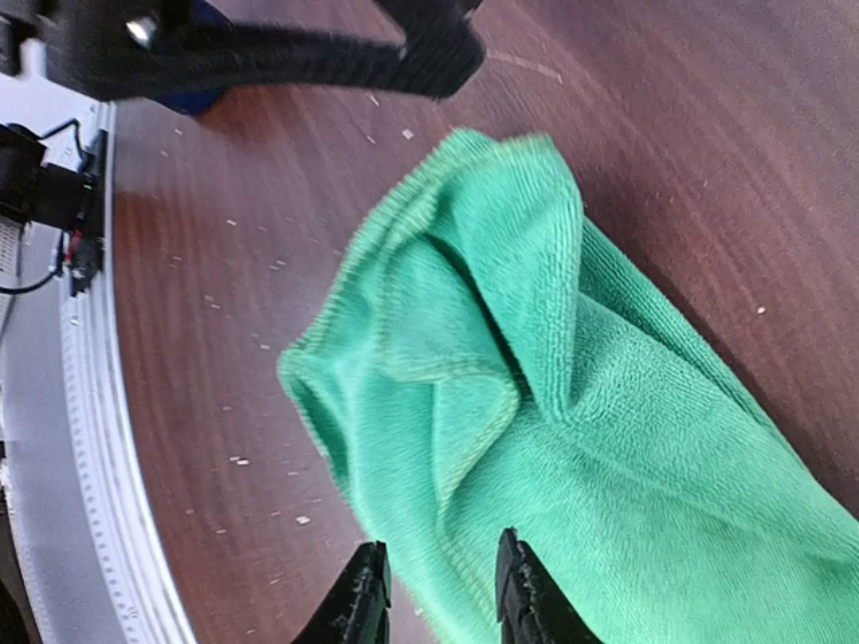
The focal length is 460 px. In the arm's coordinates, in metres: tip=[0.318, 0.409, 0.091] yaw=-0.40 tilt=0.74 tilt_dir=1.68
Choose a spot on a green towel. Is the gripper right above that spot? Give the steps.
Green towel: pixel (490, 376)
Where the gripper would land: (514, 511)
Offset right in the picture ≈ 0.000 m
Offset up in the picture ≈ 0.046 m
Picture right, in the arm's axes = (cos(yaw), sin(yaw)) = (cos(-0.40), sin(-0.40)) = (0.921, -0.389)
Picture up, in the arm's axes = (-sin(yaw), cos(yaw)) = (0.389, 0.921)
Move = offset right × picture right + offset up × picture up = 0.000 × (0.921, -0.389) + 0.046 × (0.389, 0.921) = (0.018, 0.042) m
Goal = tip + move = (0.318, 0.409) + (0.018, 0.042) = (0.336, 0.451) m
Distance to move = √(0.018² + 0.042²) = 0.046 m
Lined up (within 0.02 m)? 0.046 ≥ 0.02, so no
